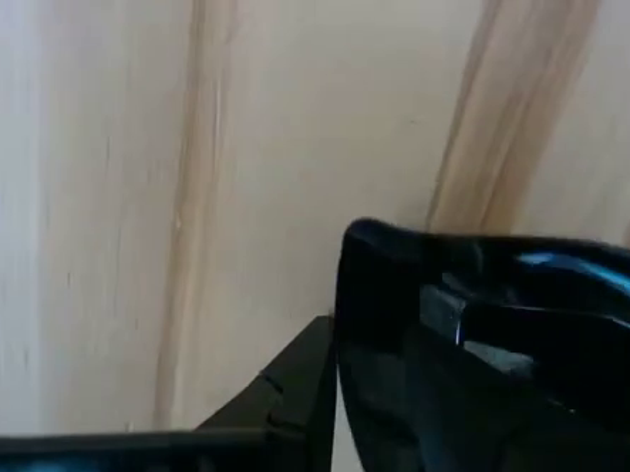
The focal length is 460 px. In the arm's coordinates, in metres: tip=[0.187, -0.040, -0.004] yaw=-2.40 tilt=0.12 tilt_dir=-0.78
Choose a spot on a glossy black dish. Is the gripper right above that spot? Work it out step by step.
Glossy black dish: at (556, 371)
Going straight down, the gripper lands at: (375, 340)
Gap right in the picture ≈ 0.042 m
Gap up in the picture ≈ -0.007 m
Picture right, in the arm's axes = (cos(yaw), sin(yaw)) = (cos(-2.40), sin(-2.40)) = (-0.737, -0.675)
Picture up, in the arm's axes = (-sin(yaw), cos(yaw)) = (0.675, -0.737)
Move = gap right × picture right + gap up × picture up = 0.042 × (-0.737, -0.675) + (-0.007) × (0.675, -0.737) = (-0.036, -0.023) m
Target = tip + move = (0.187, -0.040) + (-0.036, -0.023) = (0.151, -0.063) m
Distance to move = √((-0.036)² + (-0.023)²) = 0.043 m
Lined up (within 0.02 m)? 0.043 ≥ 0.02, so no
